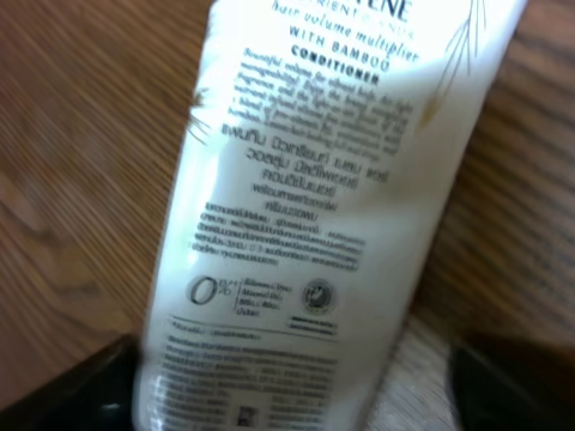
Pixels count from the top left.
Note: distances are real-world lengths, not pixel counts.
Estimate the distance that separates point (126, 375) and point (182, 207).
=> Roughly 3.9cm.
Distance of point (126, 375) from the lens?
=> Roughly 8.6cm.
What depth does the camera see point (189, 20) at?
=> Roughly 14.1cm.
